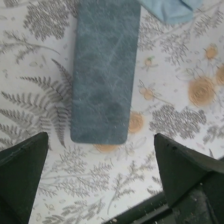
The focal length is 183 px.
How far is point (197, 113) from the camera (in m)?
0.26
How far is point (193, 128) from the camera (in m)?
0.26
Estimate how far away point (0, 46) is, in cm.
20.8
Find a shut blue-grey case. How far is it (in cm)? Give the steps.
Pixel: (104, 70)
Edges: (73, 68), (133, 73)
Size in the image = √((133 − 73)² + (73 − 68)²) = 60 px
Physical size ≈ 6.6 cm
Depth = focal length × physical size ÷ size in the image = 183 × 6.6 ÷ 60 = 20.1 cm
